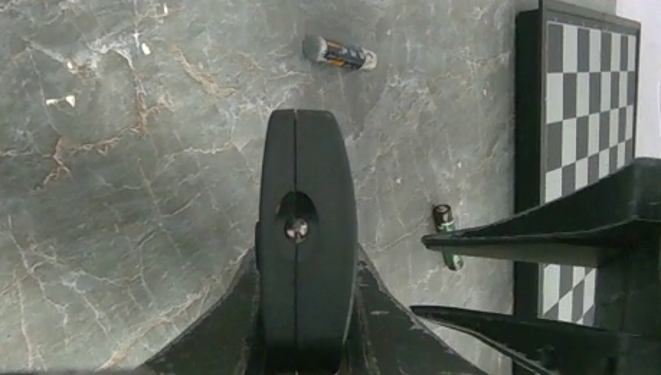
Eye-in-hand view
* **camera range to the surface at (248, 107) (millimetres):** 236
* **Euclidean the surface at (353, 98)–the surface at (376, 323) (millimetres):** 204
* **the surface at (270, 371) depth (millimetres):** 95
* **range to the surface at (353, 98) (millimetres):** 290
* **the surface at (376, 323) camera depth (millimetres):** 96
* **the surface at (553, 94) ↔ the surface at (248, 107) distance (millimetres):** 291
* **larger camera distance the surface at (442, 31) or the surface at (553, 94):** surface at (553, 94)
